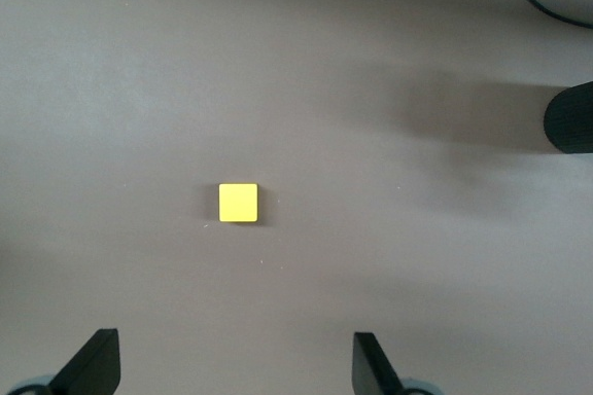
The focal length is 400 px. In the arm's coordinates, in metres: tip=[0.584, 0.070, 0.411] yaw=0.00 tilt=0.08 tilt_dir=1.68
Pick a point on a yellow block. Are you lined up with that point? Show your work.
Yellow block: at (237, 195)
Where the gripper would land: (258, 227)
Gap right in the image ≈ -0.026 m
Gap up in the image ≈ 0.047 m
Image right, in the arm's axes = (cos(yaw), sin(yaw)) = (cos(0.00), sin(0.00)) = (1.000, 0.000)
Image up, in the arm's axes = (-sin(yaw), cos(yaw)) = (0.000, 1.000)
Move = gap right × image right + gap up × image up = -0.026 × (1.000, 0.000) + 0.047 × (0.000, 1.000) = (-0.026, 0.047) m
Target = tip + move = (0.584, 0.070) + (-0.026, 0.047) = (0.558, 0.117) m
Length of the move = √((-0.026)² + 0.047²) = 0.054 m
Lined up (within 0.02 m)? 0.054 ≥ 0.02, so no
